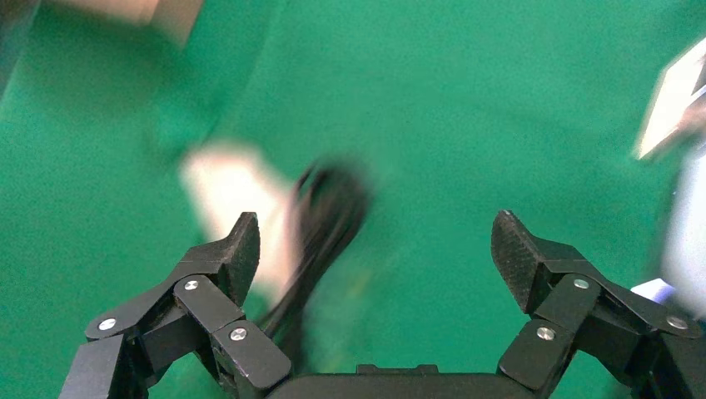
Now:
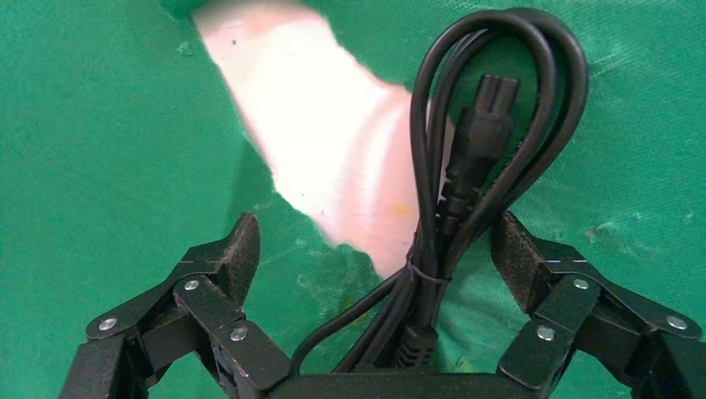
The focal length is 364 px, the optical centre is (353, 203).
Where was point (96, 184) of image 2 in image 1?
[80, 271]
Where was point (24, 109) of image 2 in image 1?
[39, 222]
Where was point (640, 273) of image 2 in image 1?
[406, 305]
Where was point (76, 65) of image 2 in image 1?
[88, 196]
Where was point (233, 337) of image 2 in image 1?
on the gripper
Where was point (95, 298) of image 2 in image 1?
[49, 365]
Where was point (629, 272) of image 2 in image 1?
[401, 305]
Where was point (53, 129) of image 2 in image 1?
[58, 234]
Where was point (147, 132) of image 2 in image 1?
[127, 236]
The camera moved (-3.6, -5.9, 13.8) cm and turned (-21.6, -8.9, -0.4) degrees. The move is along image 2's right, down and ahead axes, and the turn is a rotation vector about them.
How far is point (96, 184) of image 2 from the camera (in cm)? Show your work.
In image 1: (80, 271)
Lens distortion: small
With the camera's turn undone = (80, 271) rotated by (21.6, 8.9, 0.4) degrees = (159, 130)
Disparity in x = 159 - 96 = 63 px
Pixels from centre = 159 - 353 = -194 px
Depth = (focal length · move right - pixels from centre · move ahead) / disparity = (364 · (-3.6) - (-194) · 13.8) / 63 = (-1310.4 - (-2677.2)) / 63 = 1366.8 / 63 = 21.7 cm
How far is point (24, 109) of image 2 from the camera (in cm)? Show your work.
In image 1: (39, 222)
Lens distortion: small
With the camera's turn undone = (39, 222) rotated by (21.6, 8.9, 0.4) degrees = (114, 84)
Disparity in x = 114 - 24 = 90 px
Pixels from centre = 114 - 353 = -239 px
Depth = (focal length · move right - pixels from centre · move ahead) / disparity = (364 · (-3.6) - (-239) · 13.8) / 90 = (-1310.4 - (-3298.2)) / 90 = 1987.8 / 90 = 22.1 cm
